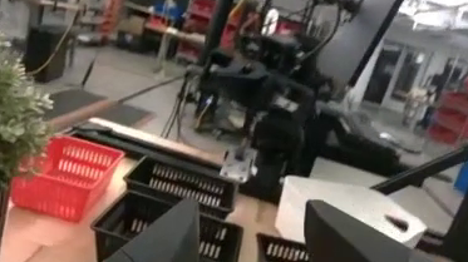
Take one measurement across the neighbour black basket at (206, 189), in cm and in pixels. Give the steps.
Real size ≈ 14.7 cm
Edges: (132, 170), (234, 202)
Size in the image = √((234 − 132)² + (202 − 170)²) = 107 px
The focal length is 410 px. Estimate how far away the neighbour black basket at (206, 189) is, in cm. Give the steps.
Depth = focal length × real size / size in the image = 410 × 14.7 / 107 = 56.3 cm
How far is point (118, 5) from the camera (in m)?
4.125
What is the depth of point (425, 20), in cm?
337.2
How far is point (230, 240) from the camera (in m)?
0.476
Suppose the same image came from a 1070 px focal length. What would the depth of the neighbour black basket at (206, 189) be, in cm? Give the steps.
Depth = focal length × real size / size in the image = 1070 × 14.7 / 107 = 147.0 cm
